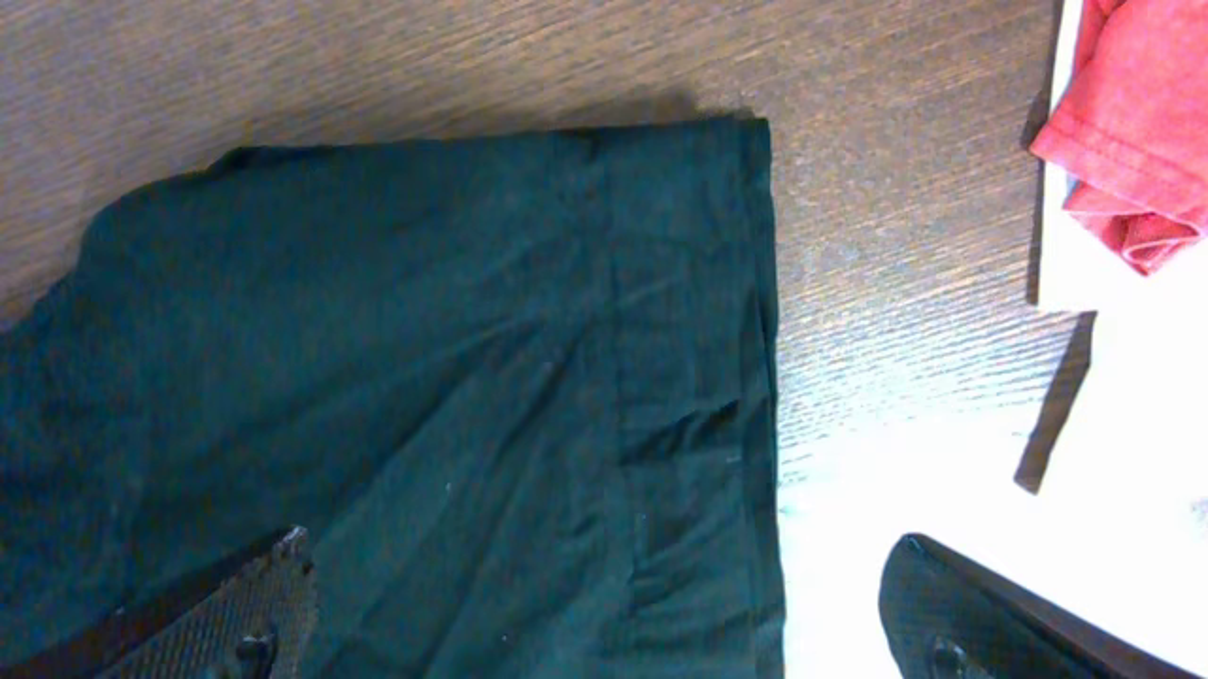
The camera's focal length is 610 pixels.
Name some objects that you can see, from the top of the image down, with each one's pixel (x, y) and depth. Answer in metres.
1. red cloth: [1131, 123], 0.205 m
2. dark green cloth: [514, 397], 0.241 m

